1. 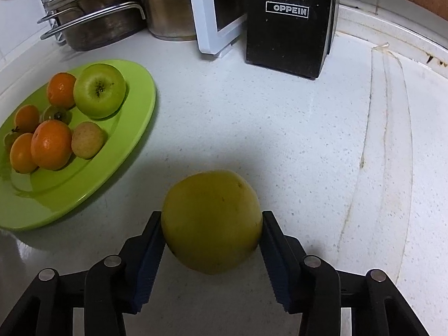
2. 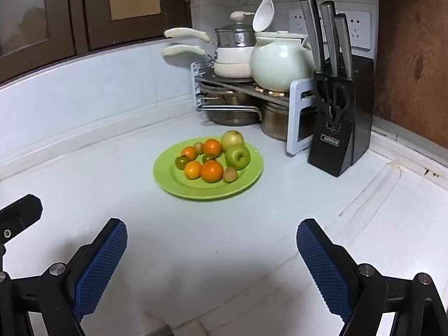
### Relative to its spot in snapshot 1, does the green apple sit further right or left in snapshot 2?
Right

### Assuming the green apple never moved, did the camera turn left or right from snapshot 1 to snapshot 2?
Left

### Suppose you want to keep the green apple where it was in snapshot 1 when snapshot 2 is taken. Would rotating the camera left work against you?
Yes

